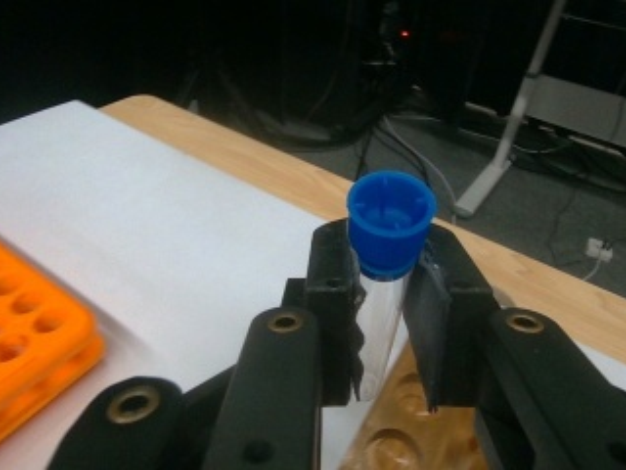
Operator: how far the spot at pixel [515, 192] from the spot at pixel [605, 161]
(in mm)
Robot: 552 mm
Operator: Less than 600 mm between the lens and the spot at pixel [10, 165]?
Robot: yep
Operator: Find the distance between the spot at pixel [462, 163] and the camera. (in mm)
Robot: 1687 mm
